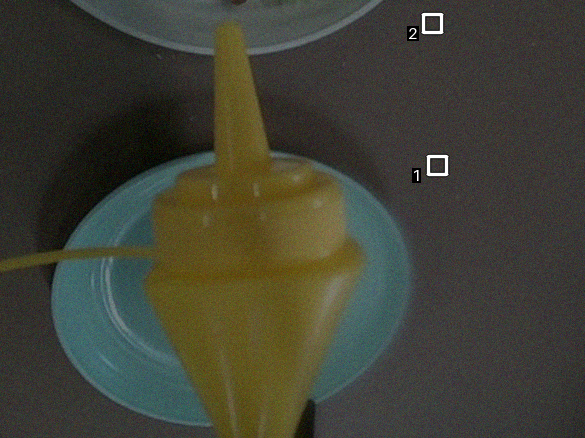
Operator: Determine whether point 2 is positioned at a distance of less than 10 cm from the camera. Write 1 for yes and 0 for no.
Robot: 0
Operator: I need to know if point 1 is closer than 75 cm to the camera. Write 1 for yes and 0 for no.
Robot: 1
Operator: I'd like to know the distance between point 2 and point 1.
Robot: 8.2 cm
